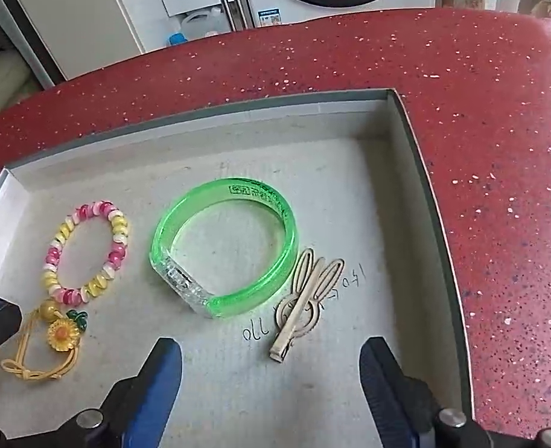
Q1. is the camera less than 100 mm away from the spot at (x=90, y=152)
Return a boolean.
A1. false

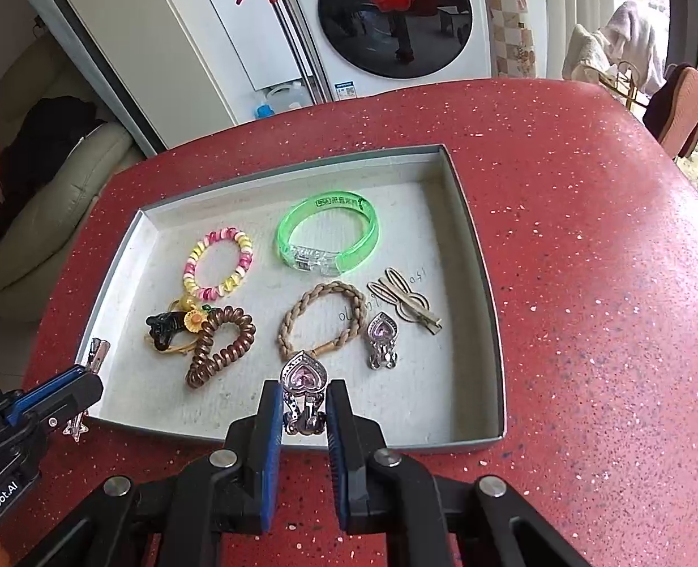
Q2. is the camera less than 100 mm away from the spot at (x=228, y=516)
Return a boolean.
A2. true

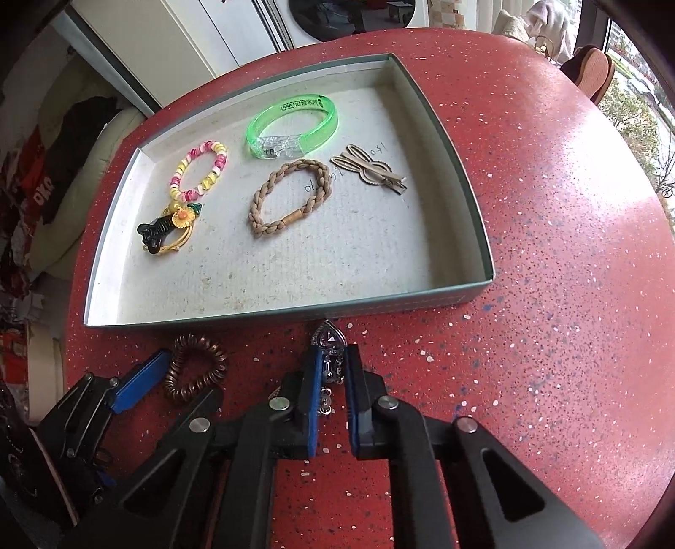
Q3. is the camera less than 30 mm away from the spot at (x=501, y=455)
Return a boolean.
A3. false

